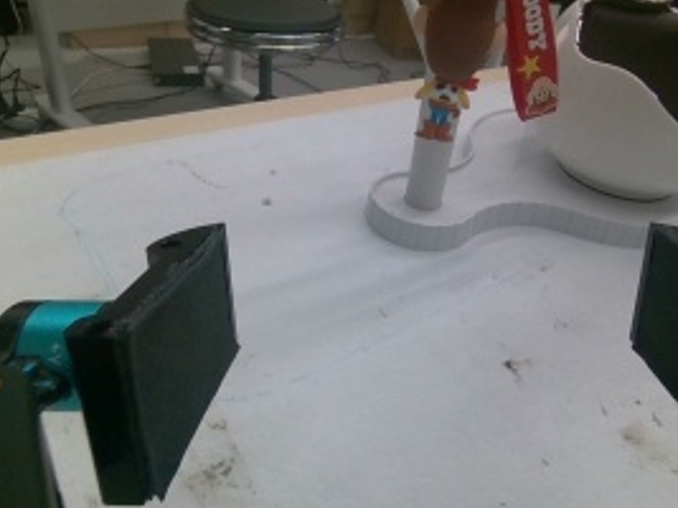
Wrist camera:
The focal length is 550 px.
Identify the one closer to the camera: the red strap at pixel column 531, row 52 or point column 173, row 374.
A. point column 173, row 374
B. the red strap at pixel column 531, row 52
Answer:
A.
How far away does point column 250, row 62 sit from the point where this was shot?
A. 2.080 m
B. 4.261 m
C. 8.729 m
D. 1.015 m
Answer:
A.
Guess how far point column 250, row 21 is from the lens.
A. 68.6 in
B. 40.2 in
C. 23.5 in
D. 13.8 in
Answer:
B.
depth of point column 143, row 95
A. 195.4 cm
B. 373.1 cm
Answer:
A.
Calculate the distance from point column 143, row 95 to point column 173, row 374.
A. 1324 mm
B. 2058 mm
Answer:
B.
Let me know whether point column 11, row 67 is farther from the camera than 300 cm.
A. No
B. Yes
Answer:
A.
